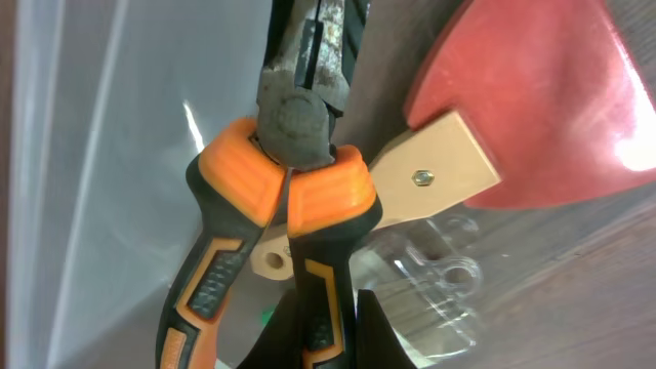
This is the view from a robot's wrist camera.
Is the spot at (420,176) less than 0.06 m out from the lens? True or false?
false
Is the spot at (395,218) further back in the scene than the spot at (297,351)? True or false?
true
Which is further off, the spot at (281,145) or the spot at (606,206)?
the spot at (606,206)
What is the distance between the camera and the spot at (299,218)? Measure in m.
0.070 m
